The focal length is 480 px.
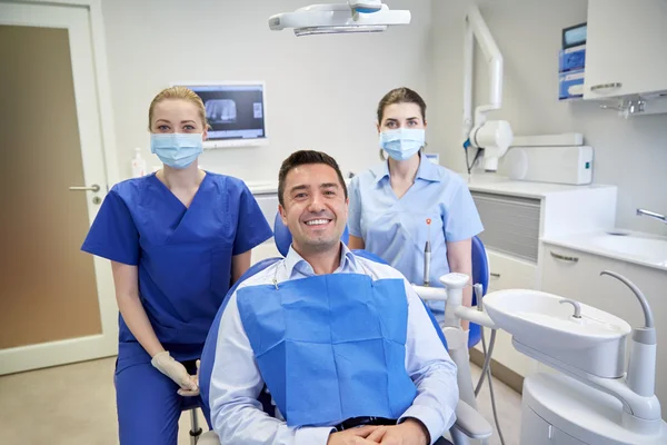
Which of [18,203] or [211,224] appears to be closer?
[211,224]

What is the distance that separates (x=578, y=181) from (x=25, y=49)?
3.03 meters

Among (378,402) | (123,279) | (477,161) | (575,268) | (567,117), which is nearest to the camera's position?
(378,402)

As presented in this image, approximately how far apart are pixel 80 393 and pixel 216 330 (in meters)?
1.93

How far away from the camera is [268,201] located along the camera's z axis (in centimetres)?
274

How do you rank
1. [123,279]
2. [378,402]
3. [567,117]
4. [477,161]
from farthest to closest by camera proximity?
[477,161] > [567,117] > [123,279] > [378,402]

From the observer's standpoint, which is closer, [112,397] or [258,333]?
[258,333]

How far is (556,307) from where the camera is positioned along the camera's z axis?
122cm

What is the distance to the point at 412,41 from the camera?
3484 mm

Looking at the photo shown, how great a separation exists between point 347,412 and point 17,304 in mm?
2590

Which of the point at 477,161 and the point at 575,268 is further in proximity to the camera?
the point at 477,161

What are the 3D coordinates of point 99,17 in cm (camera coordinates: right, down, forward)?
(-133, -116, 271)

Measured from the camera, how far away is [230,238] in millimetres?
1531

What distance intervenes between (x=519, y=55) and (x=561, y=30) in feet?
1.00

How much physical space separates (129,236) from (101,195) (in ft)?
5.37

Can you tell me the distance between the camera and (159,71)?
2.90m

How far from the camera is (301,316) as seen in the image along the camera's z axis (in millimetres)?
1147

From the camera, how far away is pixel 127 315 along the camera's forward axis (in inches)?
57.0

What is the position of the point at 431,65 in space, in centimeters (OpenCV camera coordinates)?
(73, -117, 356)

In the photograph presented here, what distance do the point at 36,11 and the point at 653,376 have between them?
3175mm

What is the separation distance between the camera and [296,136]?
128 inches

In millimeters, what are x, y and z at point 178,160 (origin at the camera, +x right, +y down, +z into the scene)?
(-474, -189, 1460)

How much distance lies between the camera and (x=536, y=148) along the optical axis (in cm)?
263
